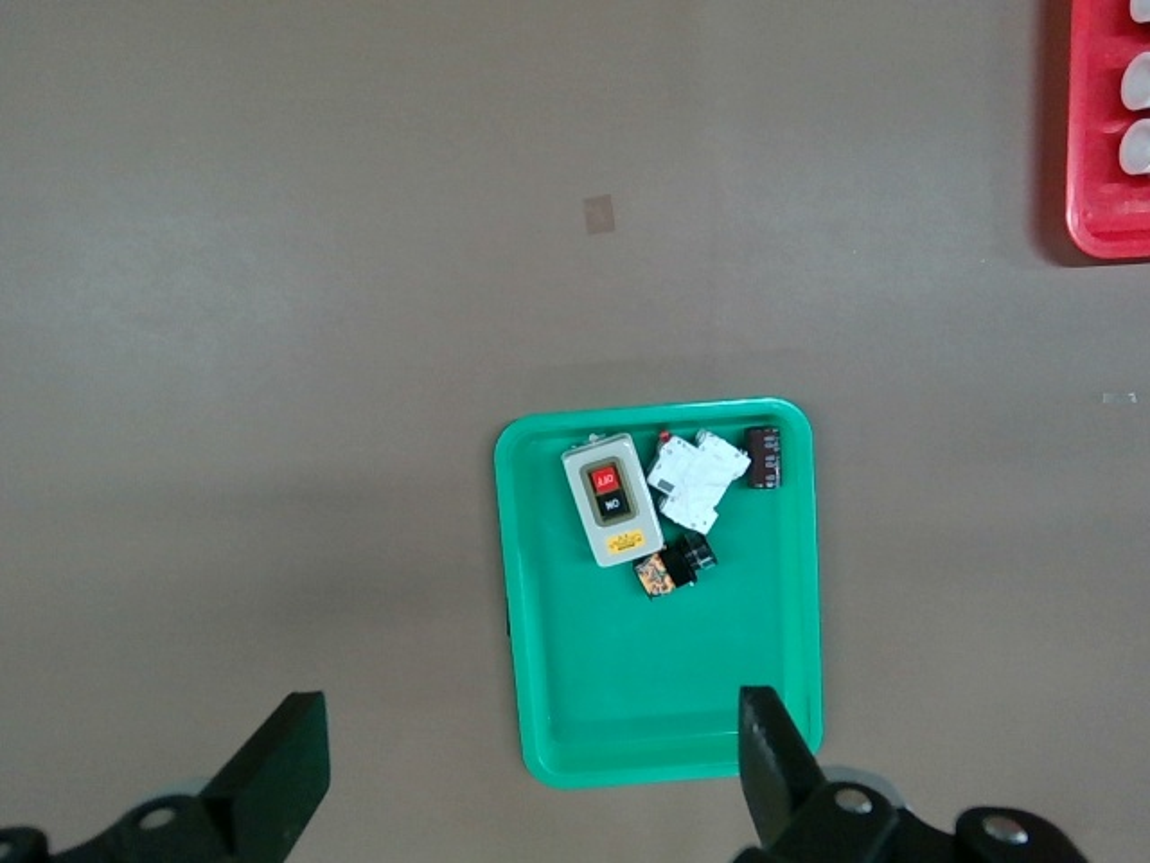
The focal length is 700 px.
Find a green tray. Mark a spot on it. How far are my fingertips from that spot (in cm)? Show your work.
Where the fingertips would meet: pixel (536, 702), depth ≈ 16.4 cm
Green tray: pixel (647, 685), depth ≈ 63.1 cm
Ahead = object depth − fingertip depth = 63.1 − 16.4 = 46.7 cm
Right of the fingertips ≈ 7.1 cm
Down from the fingertips ≈ 16.1 cm
Straight-line distance = √(ahead² + right² + down²) = √(46.7² + 7.1² + 16.1²) = 49.9 cm
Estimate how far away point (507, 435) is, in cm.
57.5
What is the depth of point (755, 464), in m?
0.580
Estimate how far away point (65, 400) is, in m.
0.597
